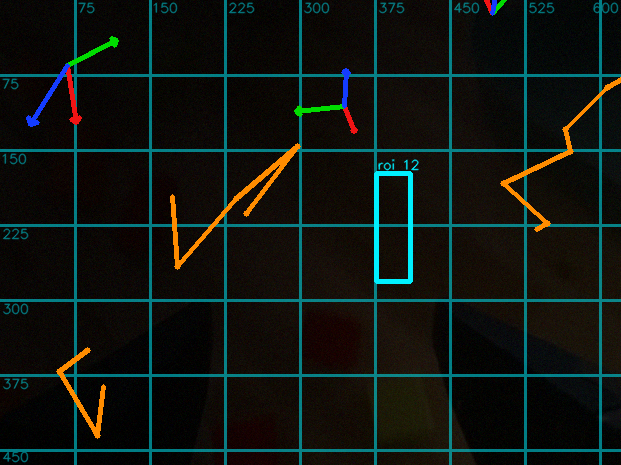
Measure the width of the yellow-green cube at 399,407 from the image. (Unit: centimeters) 3.1 centimeters.
